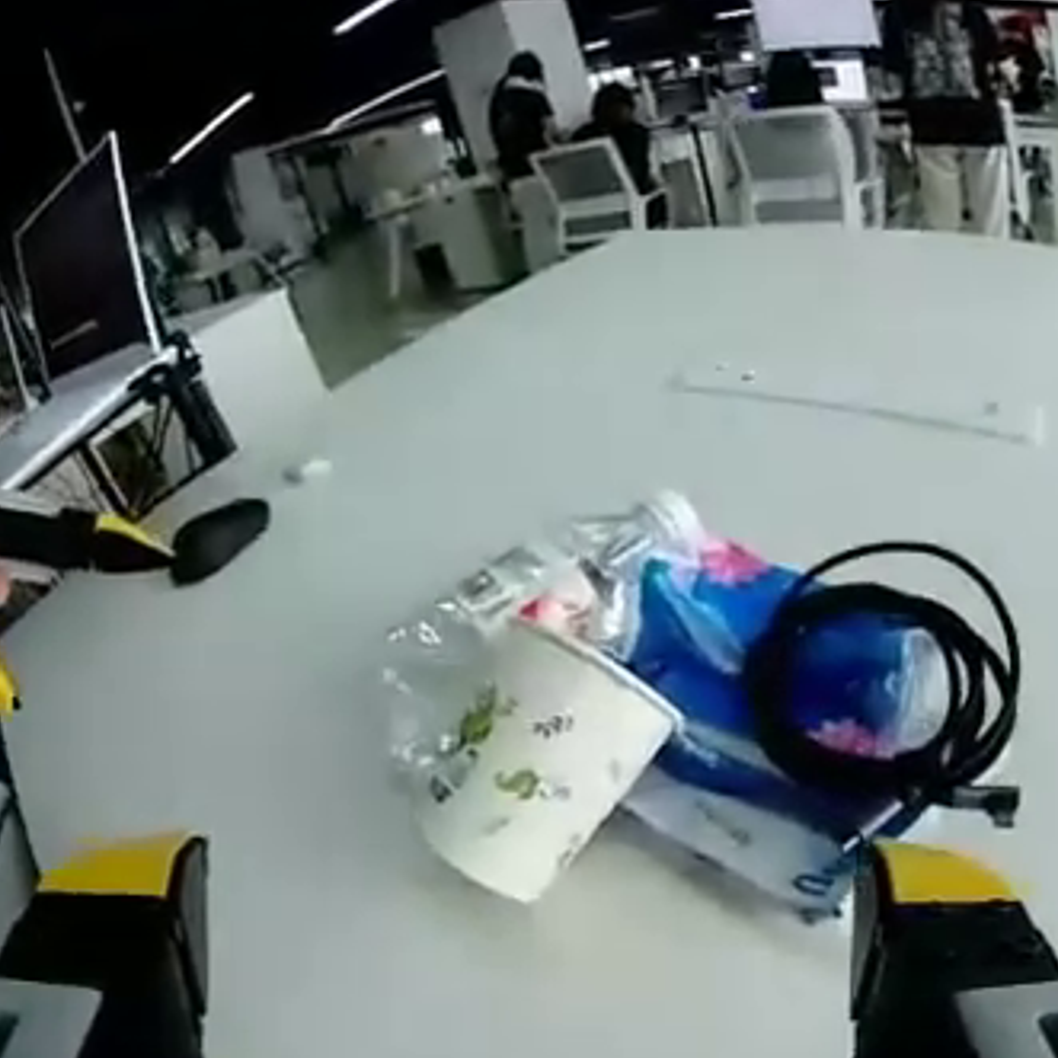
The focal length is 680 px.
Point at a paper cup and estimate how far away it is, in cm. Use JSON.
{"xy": [564, 727], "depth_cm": 20.0}
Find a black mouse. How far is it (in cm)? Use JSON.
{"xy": [209, 538], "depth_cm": 50.0}
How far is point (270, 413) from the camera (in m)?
2.054
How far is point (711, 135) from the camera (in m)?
2.982
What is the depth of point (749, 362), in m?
0.527
